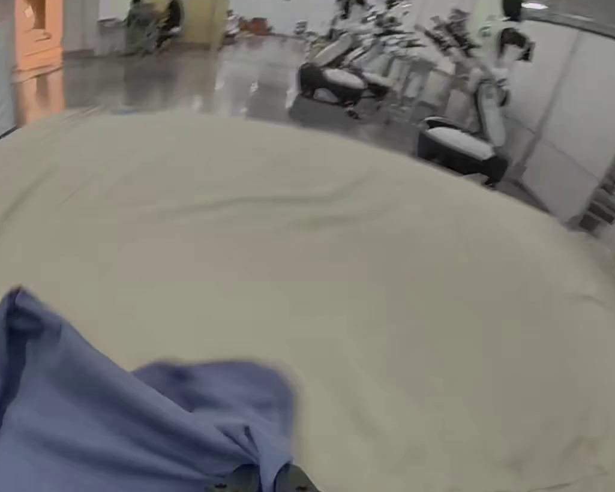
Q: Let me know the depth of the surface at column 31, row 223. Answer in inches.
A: 13.1 inches
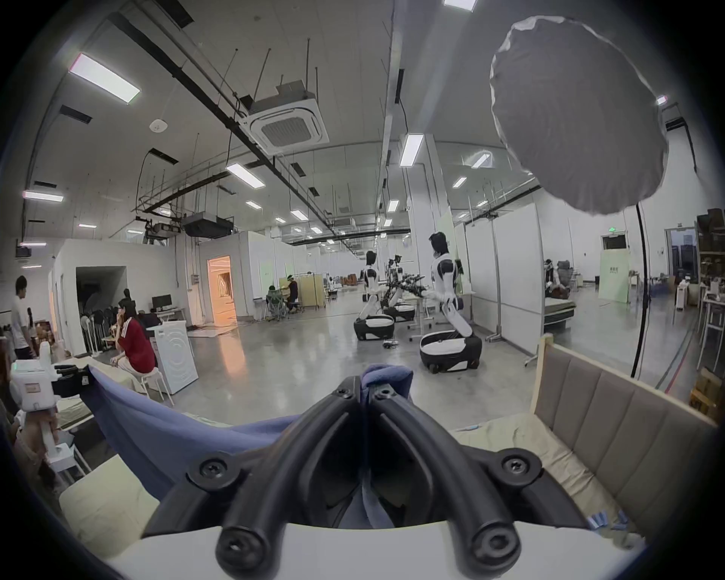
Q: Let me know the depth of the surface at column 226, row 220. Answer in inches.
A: 245.8 inches
